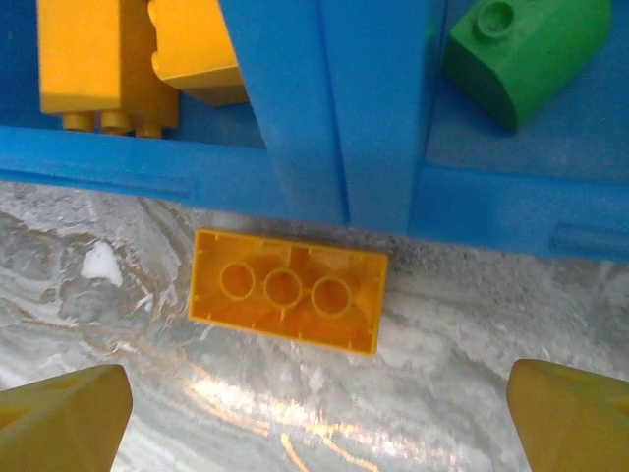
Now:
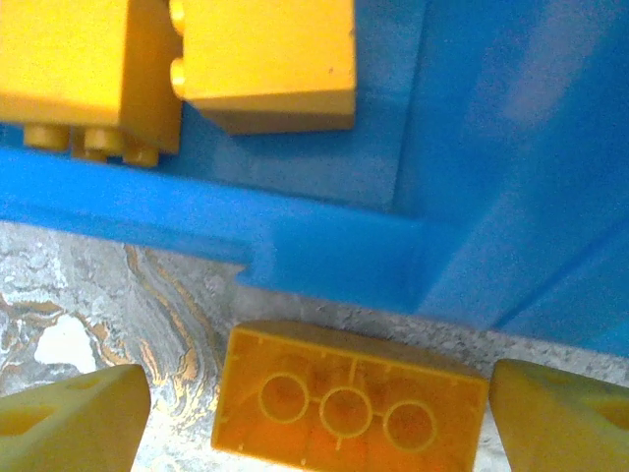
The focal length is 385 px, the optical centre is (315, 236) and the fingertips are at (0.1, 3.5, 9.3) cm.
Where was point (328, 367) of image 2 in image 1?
[268, 255]
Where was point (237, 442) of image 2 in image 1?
[206, 313]
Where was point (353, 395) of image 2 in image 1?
[287, 275]
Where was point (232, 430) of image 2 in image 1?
[202, 305]
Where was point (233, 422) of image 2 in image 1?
[203, 299]
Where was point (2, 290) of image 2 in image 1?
[56, 226]
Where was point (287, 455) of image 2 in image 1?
[243, 322]
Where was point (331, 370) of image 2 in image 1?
[270, 257]
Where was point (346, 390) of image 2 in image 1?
[281, 271]
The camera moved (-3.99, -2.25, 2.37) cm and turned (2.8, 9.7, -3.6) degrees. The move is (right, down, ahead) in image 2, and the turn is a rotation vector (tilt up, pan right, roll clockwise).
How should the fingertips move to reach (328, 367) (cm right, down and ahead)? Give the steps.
Match in image 1: (268, 255)
Lens distortion: small
Without the rotation = (268, 255) rotated by (-2.8, -9.7, 3.6) degrees = (198, 270)
Parallax in x = 198 - 328 = -130 px
Pixels from centre = 198 - 315 = -117 px
Depth = (focal length · move right - pixels from centre · move ahead) / parallax = (385 · (-3.99) - (-117) · 2.37) / (-130) = (-1536.15 - (-277.29)) / (-130) = -1258.86 / (-130) = 9.7 cm
Right of the camera = (x - centre x) · depth / focal length = (328 - 315) · 9.7 / 385 = 0.3 cm
Down from the camera = (y - centre y) · depth / focal length = (367 - 236) · 9.7 / 385 = 3.3 cm
From the fingertips = (right, down, depth) - fingertips = (0.3, 3.3, 9.7) - (0.1, 3.5, 9.3) = (0.2, -0.2, 0.4) cm
Would closing now pinch that exact spot? yes
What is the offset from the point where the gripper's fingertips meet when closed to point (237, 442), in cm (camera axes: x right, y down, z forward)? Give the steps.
Match in image 1: (206, 313)
Lens distortion: small
Without the rotation = (206, 313) rotated by (-2.8, -9.7, 3.6) degrees = (124, 329)
Parallax in x = 124 - 237 = -113 px
Pixels from centre = 124 - 315 = -191 px
Depth = (focal length · move right - pixels from centre · move ahead) / parallax = (385 · (-3.99) - (-191) · 2.37) / (-113) = (-1536.15 - (-452.67)) / (-113) = -1083.48 / (-113) = 9.6 cm
Right of the camera = (x - centre x) · depth / focal length = (237 - 315) · 9.6 / 385 = -1.9 cm
Down from the camera = (y - centre y) · depth / focal length = (442 - 236) · 9.6 / 385 = 5.1 cm
From the fingertips = (right, down, depth) - fingertips = (-1.9, 5.1, 9.6) - (0.1, 3.5, 9.3) = (-2.0, 1.6, 0.3) cm
Would closing now pinch that exact spot? maybe
